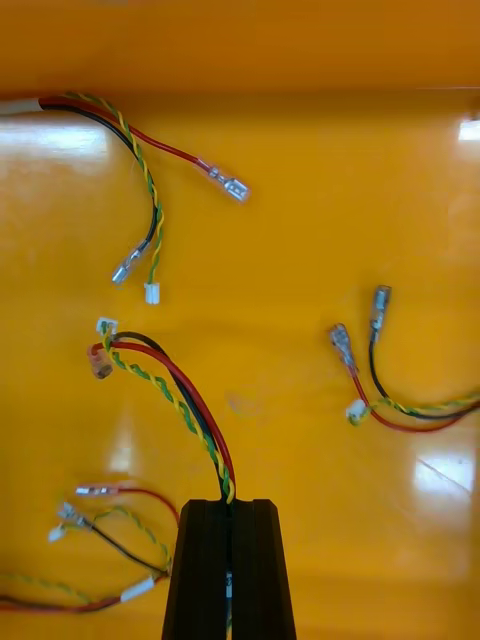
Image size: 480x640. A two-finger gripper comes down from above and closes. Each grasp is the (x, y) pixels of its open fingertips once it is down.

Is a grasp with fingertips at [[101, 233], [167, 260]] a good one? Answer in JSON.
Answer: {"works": false, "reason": "slips"}

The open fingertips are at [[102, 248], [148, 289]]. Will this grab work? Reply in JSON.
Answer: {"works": true}

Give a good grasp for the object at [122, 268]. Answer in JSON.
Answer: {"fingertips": [[88, 245], [166, 289]]}

